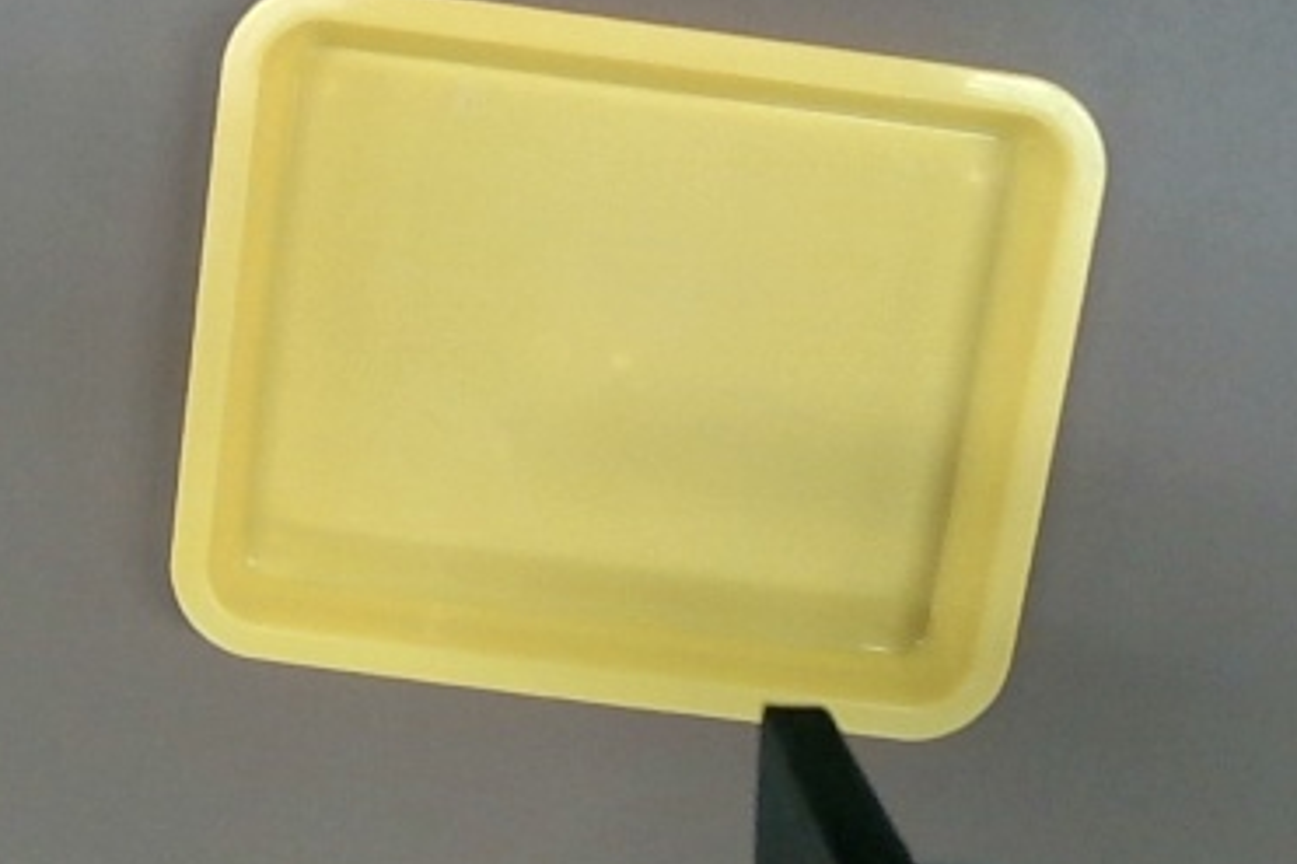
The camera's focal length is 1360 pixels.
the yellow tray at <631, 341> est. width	33.4 cm
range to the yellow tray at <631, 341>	54.3 cm
